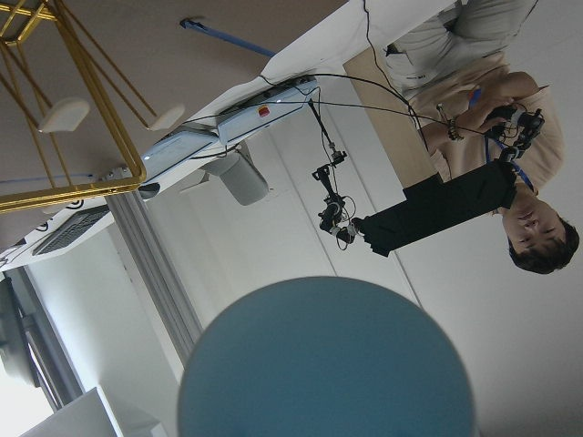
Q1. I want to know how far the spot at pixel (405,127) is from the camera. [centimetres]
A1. 116.4 centimetres from the camera.

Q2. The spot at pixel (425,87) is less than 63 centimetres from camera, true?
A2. Nope

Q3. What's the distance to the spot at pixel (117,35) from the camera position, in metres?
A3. It's about 0.421 metres away.

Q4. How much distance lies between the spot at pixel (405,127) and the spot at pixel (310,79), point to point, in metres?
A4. Close to 0.294 metres.

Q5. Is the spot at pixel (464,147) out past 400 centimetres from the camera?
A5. Nope

